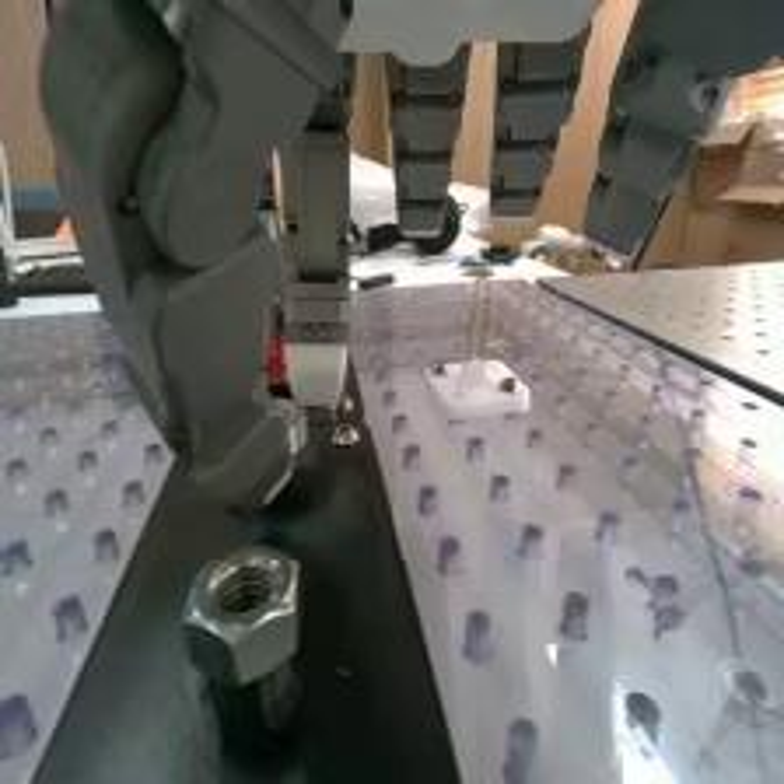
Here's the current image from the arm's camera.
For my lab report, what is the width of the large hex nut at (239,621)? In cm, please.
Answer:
1.8 centimeters
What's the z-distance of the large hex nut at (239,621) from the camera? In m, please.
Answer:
0.078 meters
